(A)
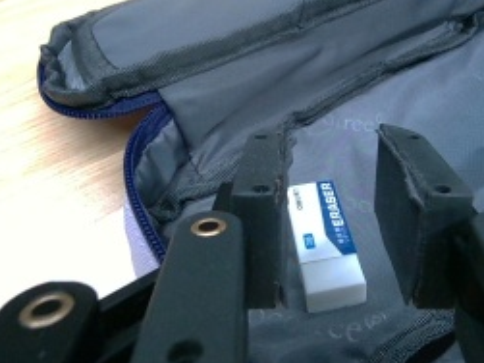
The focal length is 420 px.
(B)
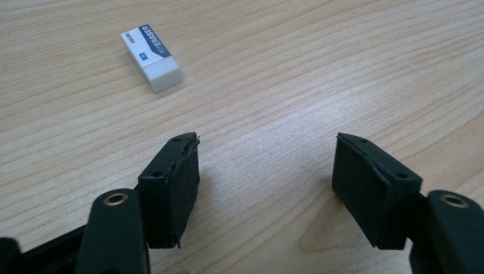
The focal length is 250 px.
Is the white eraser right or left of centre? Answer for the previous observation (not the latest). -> right
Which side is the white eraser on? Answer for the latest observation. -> left
